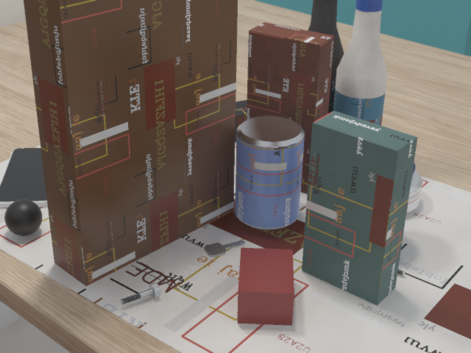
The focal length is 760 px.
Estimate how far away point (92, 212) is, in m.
0.73
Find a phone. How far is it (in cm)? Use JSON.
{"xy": [23, 178], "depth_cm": 93.2}
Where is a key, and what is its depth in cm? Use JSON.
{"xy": [221, 248], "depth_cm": 81.6}
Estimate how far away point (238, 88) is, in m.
1.22
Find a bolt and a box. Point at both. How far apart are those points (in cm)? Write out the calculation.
Bolt: at (151, 291), depth ≈ 73.9 cm
Box: at (357, 204), depth ≈ 70.9 cm
Difference across the image ≈ 21.2 cm
Depth difference = 73.9 - 70.9 = 3.0 cm
Straight-line distance = √(difference across the image² + depth difference²) = √(21.2² + 3.0²) = 21.4 cm
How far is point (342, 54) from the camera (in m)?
0.94
